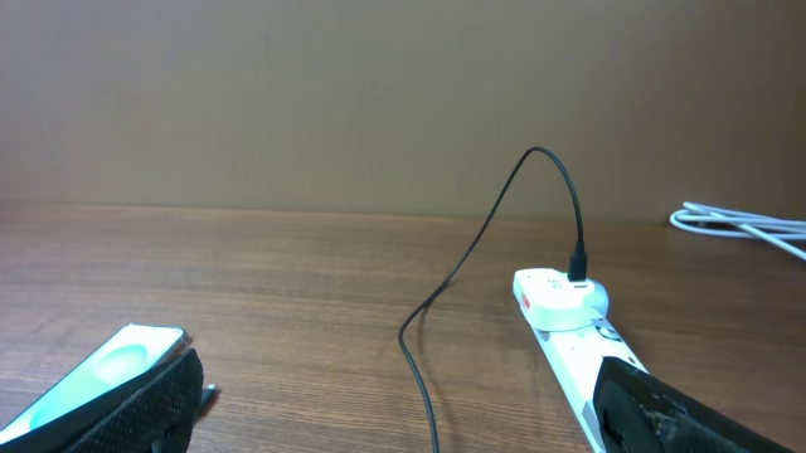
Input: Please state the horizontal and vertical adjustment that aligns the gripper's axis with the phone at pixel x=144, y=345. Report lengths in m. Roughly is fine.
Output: You'd move 0.23 meters left and 0.18 meters down.
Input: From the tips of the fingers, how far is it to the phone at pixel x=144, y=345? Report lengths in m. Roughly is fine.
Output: 0.36 meters, roughly.
